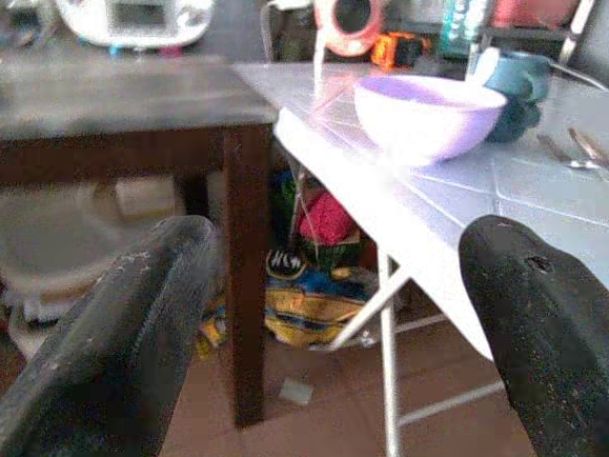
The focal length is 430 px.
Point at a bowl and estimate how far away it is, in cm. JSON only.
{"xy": [425, 120], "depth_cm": 35.8}
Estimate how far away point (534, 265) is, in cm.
7.7
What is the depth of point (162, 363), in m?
0.07
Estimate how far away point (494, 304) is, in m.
0.09
